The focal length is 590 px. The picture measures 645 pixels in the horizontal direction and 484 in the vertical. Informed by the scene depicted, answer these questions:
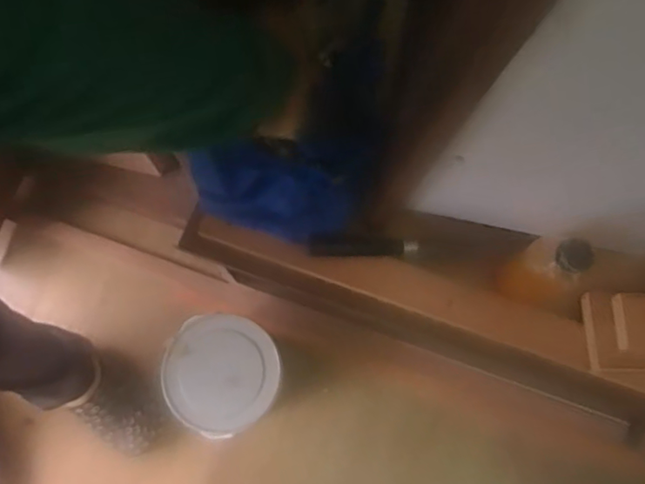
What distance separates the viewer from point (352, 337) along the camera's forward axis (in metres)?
1.051

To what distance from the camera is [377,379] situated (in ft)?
3.459

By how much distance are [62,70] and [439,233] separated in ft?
1.617

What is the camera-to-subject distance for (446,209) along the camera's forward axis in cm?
65.8

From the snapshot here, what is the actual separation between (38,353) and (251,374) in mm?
303

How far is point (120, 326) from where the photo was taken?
1100 mm

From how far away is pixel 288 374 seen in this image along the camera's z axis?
3.448ft

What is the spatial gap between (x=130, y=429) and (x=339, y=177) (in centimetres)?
63.4

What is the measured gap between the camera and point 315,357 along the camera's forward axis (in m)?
1.053

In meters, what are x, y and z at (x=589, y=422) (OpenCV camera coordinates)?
(0.445, 0.301, 0.980)

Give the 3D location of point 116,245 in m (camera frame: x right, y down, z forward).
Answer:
(-0.391, 0.006, 1.116)

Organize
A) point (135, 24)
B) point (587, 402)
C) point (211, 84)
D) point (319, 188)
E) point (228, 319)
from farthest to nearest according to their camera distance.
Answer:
point (587, 402), point (228, 319), point (319, 188), point (211, 84), point (135, 24)

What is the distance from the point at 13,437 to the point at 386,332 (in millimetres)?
696

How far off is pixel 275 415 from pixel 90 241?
48.0 centimetres

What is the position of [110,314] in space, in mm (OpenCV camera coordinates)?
(-399, 137, 1109)

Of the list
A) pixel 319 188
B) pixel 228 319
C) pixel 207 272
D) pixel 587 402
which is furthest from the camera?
pixel 207 272

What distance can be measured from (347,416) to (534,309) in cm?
52.3

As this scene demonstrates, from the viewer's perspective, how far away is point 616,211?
599 mm

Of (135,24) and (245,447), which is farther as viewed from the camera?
(245,447)

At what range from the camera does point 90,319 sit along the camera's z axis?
1112mm

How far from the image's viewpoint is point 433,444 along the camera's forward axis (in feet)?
3.427

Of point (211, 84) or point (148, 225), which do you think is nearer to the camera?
point (211, 84)

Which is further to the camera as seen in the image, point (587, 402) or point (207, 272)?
point (207, 272)
